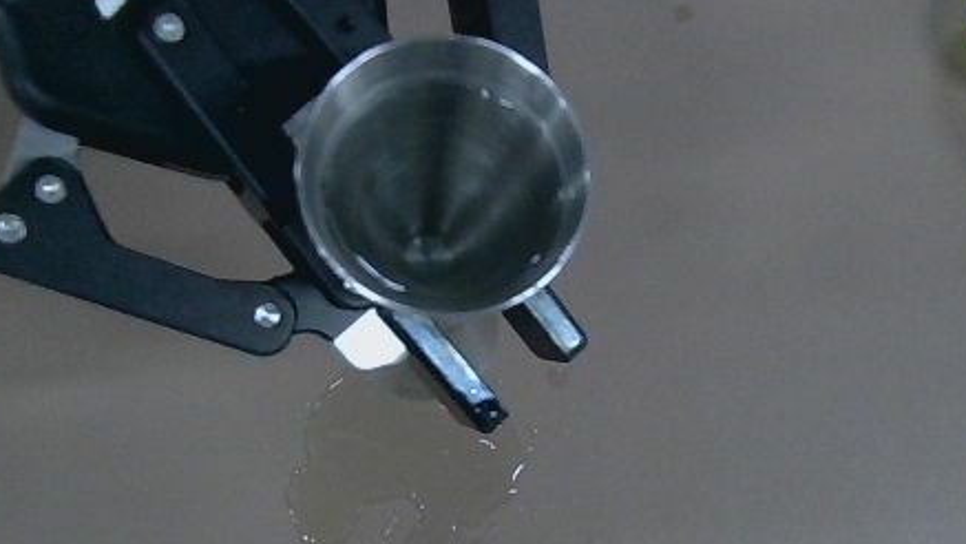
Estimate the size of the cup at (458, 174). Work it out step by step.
Physical span ≈ 4.7 cm
Endpoints: (298, 191), (586, 162)
Apparent span = √((586 - 298)² + (191 - 162)²) = 289 px
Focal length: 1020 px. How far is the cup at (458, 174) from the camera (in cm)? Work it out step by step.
Distance from the camera = focal length × physical span / apparent span = 1020 × 4.7 / 289 = 16.6 cm
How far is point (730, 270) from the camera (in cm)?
40.1
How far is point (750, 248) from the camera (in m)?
0.403
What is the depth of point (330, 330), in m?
0.200
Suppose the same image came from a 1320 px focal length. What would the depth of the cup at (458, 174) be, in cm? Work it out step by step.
Distance from the camera = focal length × physical span / apparent span = 1320 × 4.7 / 289 = 21.5 cm
